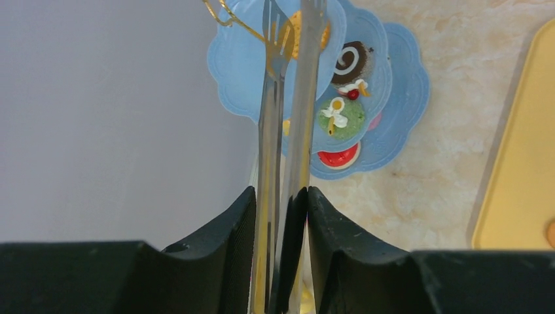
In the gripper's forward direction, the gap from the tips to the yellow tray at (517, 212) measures 3.0 inches.
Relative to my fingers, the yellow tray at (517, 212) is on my right.
